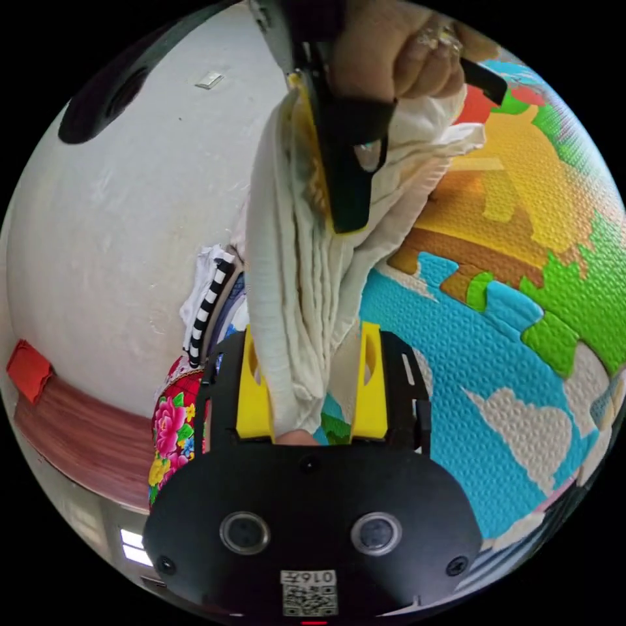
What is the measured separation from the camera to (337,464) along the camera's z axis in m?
0.045

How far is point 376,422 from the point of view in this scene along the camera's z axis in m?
0.063

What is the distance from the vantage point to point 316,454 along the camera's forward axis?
4.8 centimetres

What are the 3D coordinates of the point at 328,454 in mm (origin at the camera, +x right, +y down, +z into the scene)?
(4, 42, 48)

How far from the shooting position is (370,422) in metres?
0.063

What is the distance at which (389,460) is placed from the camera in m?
0.045

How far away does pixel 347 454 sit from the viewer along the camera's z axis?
4.8 cm

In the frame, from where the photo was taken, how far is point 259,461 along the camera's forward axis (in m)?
0.045

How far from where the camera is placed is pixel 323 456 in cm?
4.7

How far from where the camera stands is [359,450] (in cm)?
4.9
